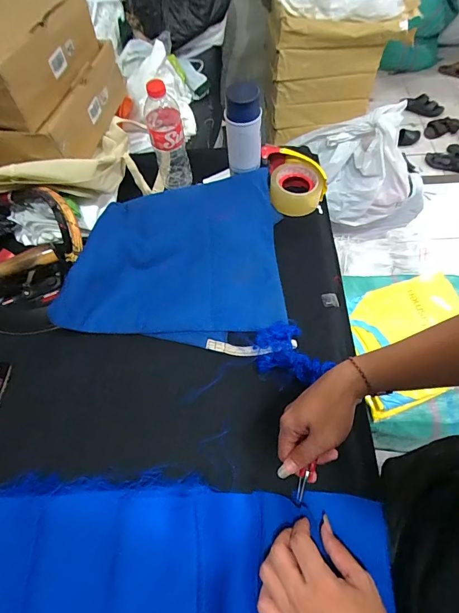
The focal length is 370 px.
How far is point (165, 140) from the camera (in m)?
0.68
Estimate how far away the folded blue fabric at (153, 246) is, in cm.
67.2
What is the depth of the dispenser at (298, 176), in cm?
75.7
